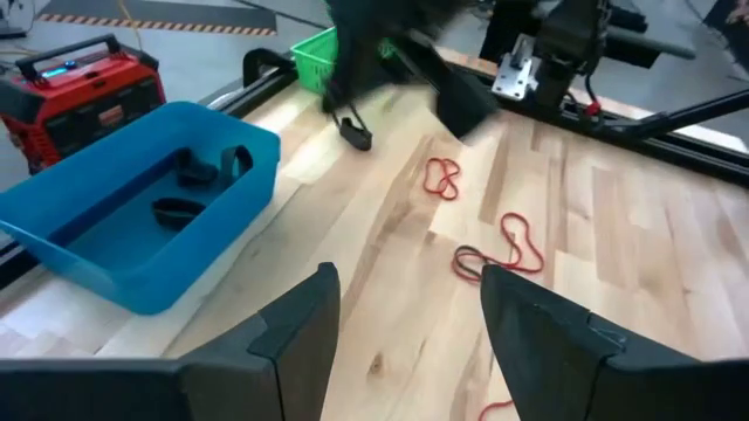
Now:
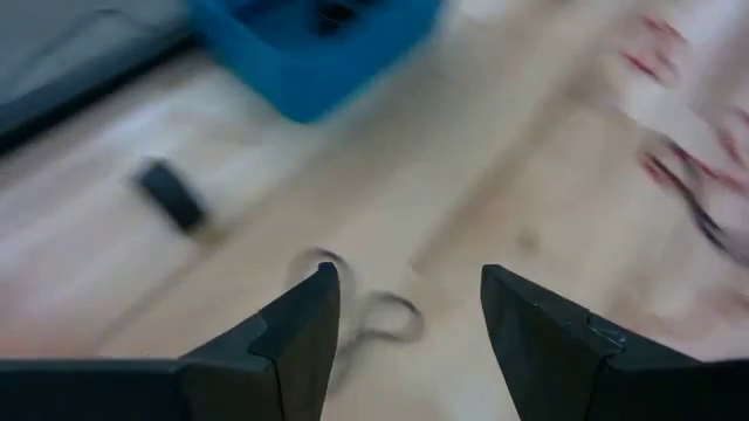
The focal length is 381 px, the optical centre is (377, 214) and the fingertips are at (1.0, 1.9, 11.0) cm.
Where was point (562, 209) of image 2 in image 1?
[397, 328]
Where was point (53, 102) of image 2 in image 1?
out of view
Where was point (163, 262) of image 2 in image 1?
out of view
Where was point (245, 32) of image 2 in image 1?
[72, 254]
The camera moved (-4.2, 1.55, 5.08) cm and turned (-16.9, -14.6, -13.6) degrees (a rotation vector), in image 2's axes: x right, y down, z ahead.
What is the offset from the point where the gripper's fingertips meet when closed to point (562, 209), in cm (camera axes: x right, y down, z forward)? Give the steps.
Same point in image 1: (397, 328)
Lens distortion: small
With the camera's turn undone = (397, 328) rotated by (16.9, 14.6, 13.6) degrees = (480, 228)
Disparity in x = 480 - 562 = -82 px
Pixels from centre = 480 - 377 = 103 px
Depth = (focal length × move right - pixels from centre × move ahead) / disparity = (381 × (-4.2) - 103 × 5.08) / (-82) = (-1600.2 - 523.24) / (-82) = -2123.44 / (-82) = 25.9 cm
Right of the camera = (x - centre x) × depth / focal length = (562 - 377) × 25.9 / 381 = 12.6 cm
Down from the camera = (y - centre y) × depth / focal length = (209 - 214) × 25.9 / 381 = -0.3 cm
From the fingertips = (right, down, depth) - fingertips = (12.6, -0.3, 25.9) - (1.0, 1.9, 11.0) = (11.6, -2.2, 14.9) cm
Between the fingers? no
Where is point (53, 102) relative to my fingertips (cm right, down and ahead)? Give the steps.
Same point in image 1: out of view, so can't triangulate
Depth ≈ 24.0 cm
Right of the camera ≈ -20.8 cm
Down from the camera ≈ -7.2 cm
From the fingertips = (right, down, depth) - fingertips = (-20.8, -7.2, 24.0) - (1.0, 1.9, 11.0) = (-21.8, -9.1, 13.0) cm
Between the fingers? no
